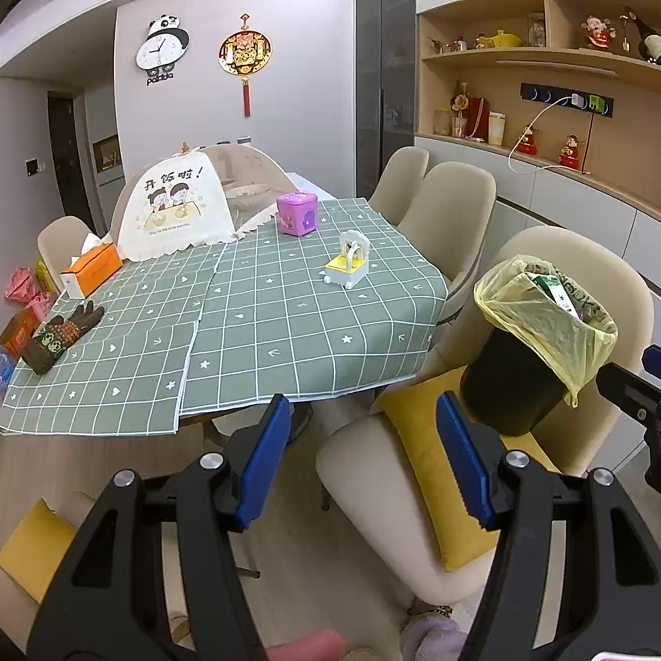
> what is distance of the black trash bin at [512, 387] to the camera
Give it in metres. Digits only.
0.47
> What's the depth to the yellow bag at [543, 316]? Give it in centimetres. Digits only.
38
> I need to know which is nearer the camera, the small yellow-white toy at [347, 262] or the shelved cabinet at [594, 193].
small yellow-white toy
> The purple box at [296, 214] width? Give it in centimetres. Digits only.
9
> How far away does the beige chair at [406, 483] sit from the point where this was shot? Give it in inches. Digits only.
22
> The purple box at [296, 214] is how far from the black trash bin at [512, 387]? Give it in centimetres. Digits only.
57
